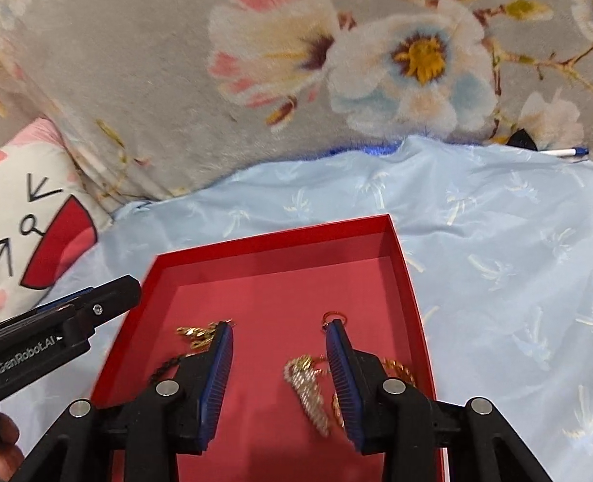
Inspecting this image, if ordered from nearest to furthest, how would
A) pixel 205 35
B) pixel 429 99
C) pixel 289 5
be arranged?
pixel 289 5, pixel 205 35, pixel 429 99

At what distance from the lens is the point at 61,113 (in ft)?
1.313

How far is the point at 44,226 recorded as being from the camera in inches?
15.19

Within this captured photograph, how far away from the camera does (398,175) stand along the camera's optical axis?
1.043 feet

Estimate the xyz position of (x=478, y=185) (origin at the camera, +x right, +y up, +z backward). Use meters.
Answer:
(0.201, 0.063, -0.285)

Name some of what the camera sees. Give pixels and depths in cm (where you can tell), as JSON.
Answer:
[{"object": "gold bangle", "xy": [399, 369]}, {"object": "red tray", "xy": [272, 241], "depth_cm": 28.0}, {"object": "white cartoon pillow", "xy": [20, 231]}, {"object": "pen", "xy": [564, 153]}, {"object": "gold ring", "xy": [332, 316]}]

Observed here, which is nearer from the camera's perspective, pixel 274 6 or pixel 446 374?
pixel 446 374

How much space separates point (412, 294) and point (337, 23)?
11.65 inches

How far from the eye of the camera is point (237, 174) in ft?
1.526

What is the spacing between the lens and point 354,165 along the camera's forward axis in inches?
14.54

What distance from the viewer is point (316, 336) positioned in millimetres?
235

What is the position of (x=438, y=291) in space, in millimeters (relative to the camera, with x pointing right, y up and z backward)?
(122, -41, -234)

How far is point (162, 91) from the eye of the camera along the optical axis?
0.361 m

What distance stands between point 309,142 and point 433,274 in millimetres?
260

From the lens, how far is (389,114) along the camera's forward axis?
14.20 inches

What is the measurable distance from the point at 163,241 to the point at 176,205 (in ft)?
0.309

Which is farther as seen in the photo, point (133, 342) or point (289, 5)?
point (289, 5)

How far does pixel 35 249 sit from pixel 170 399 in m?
0.514
